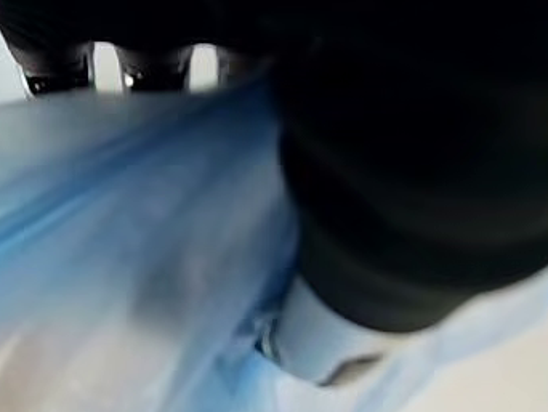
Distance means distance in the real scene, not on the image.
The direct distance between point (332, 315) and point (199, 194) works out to 5 cm.
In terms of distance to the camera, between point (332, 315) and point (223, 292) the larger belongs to point (223, 292).
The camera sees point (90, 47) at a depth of 10 cm.
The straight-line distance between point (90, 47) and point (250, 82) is 3 cm.
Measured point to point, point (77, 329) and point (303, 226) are 9 cm apart.
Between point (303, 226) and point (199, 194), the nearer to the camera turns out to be point (303, 226).
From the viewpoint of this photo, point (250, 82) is 11 cm away.
